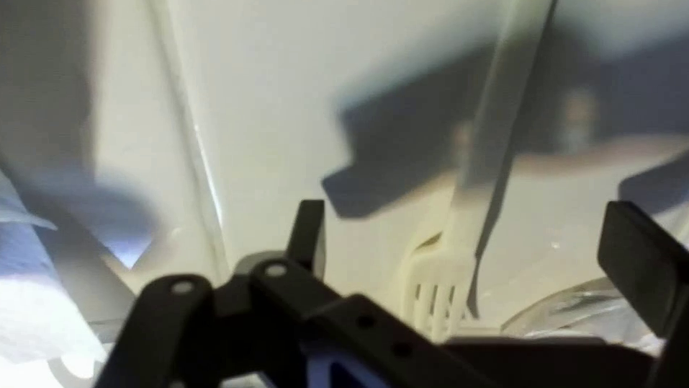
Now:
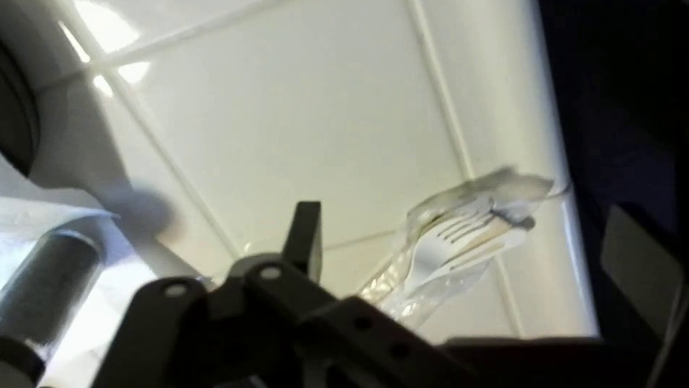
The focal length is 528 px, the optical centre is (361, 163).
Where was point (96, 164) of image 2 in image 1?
[37, 123]
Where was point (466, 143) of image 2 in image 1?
hidden
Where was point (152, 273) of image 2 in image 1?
[69, 302]
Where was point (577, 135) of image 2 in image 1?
hidden
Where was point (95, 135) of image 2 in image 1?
[57, 74]
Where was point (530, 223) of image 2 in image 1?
hidden
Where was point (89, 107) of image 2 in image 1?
[70, 17]
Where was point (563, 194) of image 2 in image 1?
out of view
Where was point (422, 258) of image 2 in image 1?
hidden
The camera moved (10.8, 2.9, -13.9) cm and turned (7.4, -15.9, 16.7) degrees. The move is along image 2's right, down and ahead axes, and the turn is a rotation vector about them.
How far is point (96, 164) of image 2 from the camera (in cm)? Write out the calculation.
Match in image 1: (37, 123)
Lens distortion: small
Corrected for the turn = (37, 123) rotated by (-7.4, 15.9, -16.7) degrees = (221, 256)
Shift in x = 221 - 96 = 125 px
Pixels from centre = 221 - 361 = -140 px
Depth = (focal length * move right - pixels from centre * move ahead) / shift = (528 * 10.8 - (-140) * (-13.9)) / 125 = (5702.4 - 1946) / 125 = 3756.4 / 125 = 30.1 cm
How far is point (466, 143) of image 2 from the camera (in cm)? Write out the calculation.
Match in image 1: hidden, so can't triangulate
Depth: about 28.5 cm
